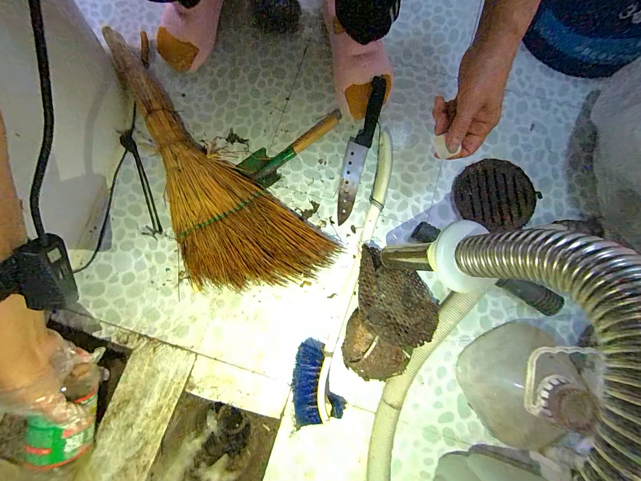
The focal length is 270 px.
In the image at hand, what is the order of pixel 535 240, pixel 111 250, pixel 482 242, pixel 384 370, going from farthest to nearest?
pixel 111 250 → pixel 384 370 → pixel 482 242 → pixel 535 240

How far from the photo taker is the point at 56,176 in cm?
39.6

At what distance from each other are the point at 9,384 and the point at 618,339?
49.1 cm

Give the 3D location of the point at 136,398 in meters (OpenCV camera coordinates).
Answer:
(-0.280, 0.240, 0.415)

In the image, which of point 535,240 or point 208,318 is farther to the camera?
point 208,318

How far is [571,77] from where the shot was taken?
1.612 feet

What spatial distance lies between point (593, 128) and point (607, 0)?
0.185 metres

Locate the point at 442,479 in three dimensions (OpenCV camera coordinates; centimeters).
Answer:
(16.0, 31.4, 36.0)

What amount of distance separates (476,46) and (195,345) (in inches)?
21.28

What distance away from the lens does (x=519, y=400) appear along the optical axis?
0.354 metres

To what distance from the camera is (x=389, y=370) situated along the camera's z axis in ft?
1.168

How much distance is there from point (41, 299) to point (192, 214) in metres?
0.218

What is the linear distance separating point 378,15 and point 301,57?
18.1cm

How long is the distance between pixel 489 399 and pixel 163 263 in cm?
53.3

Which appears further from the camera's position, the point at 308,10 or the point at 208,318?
the point at 308,10

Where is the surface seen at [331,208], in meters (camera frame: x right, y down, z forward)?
(0.019, -0.055, 0.468)

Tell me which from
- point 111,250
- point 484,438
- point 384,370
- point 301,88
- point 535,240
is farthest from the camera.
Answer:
point 301,88

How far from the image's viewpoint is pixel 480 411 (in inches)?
15.37

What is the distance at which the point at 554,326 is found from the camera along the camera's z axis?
428mm

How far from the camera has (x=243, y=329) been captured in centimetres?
43.7

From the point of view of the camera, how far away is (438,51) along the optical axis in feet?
1.703

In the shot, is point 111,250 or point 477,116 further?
point 111,250

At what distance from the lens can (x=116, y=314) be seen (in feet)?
1.441
